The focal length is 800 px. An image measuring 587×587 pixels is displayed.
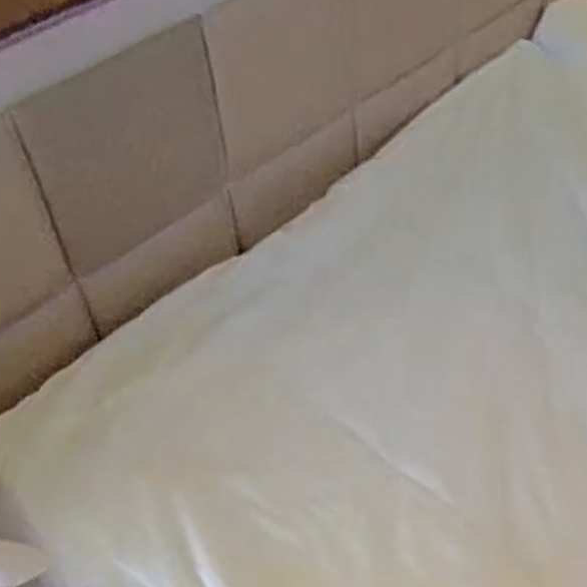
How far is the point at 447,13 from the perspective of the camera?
62.26 inches

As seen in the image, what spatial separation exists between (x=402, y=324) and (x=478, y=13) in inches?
27.41

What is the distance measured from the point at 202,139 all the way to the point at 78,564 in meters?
0.68

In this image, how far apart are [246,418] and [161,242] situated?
0.36m

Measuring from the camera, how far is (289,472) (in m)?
1.10

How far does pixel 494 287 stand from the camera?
1408mm

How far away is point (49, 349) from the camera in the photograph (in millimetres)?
1245

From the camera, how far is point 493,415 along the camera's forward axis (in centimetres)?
114.3

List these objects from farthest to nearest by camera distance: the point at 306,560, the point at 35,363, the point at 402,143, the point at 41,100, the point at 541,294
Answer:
the point at 402,143 > the point at 541,294 > the point at 35,363 > the point at 41,100 > the point at 306,560

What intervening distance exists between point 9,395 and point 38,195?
298 millimetres

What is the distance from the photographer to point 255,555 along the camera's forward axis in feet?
3.33

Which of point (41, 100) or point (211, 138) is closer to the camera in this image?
point (41, 100)

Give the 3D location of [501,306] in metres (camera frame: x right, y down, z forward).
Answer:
(0.357, 0.025, 1.371)

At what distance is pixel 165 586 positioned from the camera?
0.97 metres

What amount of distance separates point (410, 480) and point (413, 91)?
831mm

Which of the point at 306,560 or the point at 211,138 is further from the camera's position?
the point at 211,138

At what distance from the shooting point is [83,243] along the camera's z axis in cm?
124.1

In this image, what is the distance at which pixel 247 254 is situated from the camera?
57.30 inches

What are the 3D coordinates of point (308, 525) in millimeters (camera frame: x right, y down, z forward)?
(20, 313, 1049)

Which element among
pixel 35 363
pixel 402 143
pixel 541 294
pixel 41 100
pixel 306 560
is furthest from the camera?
pixel 402 143

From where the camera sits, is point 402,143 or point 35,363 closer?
point 35,363

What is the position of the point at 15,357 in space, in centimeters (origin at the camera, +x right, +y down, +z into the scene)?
(-40.8, 9.9, 120.3)

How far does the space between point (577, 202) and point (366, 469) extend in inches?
29.13
